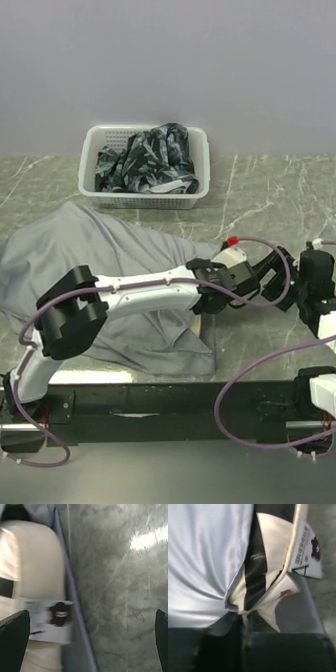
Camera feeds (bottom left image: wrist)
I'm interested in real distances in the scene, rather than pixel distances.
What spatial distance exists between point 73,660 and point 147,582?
13.6cm

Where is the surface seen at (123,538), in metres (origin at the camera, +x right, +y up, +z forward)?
(0.033, 0.041, 0.197)

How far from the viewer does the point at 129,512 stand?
0.613 feet

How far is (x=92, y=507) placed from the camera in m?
0.21

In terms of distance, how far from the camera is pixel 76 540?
24.0cm

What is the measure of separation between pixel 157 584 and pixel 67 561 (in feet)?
0.35

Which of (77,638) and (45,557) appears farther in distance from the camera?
(77,638)

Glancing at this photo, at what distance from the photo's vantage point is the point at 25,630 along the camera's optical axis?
0.14m

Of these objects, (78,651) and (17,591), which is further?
(78,651)

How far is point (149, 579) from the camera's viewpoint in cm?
18.8

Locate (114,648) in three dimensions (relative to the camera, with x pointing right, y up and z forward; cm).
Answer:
(3.0, -6.0, 23.7)

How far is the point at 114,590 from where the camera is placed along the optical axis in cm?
21.9

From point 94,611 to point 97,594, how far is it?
0.02 meters

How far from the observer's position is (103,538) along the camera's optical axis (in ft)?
0.70

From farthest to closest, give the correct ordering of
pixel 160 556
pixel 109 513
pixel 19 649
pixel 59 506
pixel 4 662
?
pixel 59 506 > pixel 109 513 > pixel 160 556 > pixel 19 649 > pixel 4 662

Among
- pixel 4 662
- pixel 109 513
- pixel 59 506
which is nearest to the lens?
pixel 4 662

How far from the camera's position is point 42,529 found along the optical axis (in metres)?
0.20

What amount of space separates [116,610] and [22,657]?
109 millimetres

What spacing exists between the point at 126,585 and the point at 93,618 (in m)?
0.06

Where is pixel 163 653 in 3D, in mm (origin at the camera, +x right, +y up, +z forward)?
(43, -35, 125)

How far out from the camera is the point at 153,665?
205 mm

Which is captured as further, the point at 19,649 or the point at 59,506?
the point at 59,506

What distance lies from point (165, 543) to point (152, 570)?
0.079 ft
